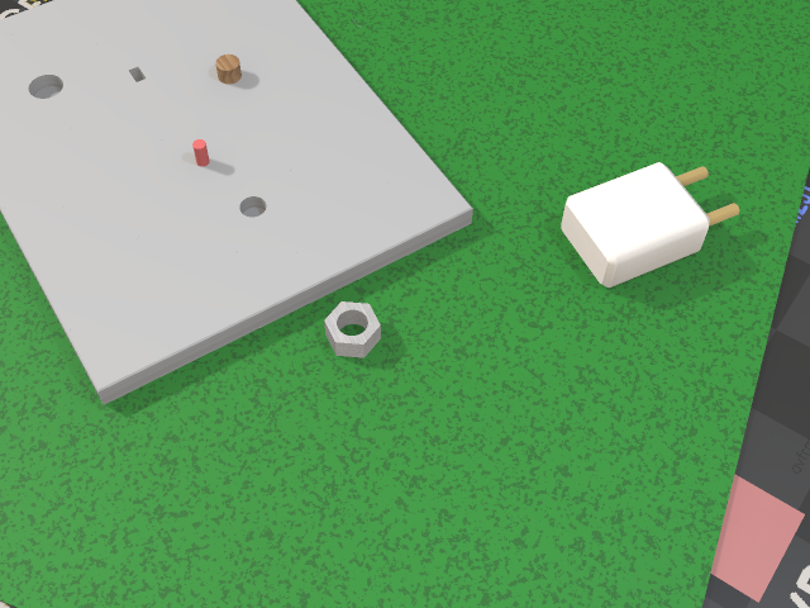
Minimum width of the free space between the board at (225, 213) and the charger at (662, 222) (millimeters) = 31
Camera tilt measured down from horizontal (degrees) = 55
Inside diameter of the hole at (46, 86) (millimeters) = 13
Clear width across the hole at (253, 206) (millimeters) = 9
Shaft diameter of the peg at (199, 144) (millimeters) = 5
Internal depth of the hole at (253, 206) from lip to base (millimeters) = 6
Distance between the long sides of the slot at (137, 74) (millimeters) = 4
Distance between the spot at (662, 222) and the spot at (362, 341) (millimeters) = 109
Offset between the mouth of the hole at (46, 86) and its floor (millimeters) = 6
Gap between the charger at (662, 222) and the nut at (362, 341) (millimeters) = 77
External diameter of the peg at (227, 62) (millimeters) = 9
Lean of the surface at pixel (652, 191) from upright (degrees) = 90
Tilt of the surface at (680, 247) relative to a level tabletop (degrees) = 90
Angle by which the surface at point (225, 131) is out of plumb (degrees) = 90
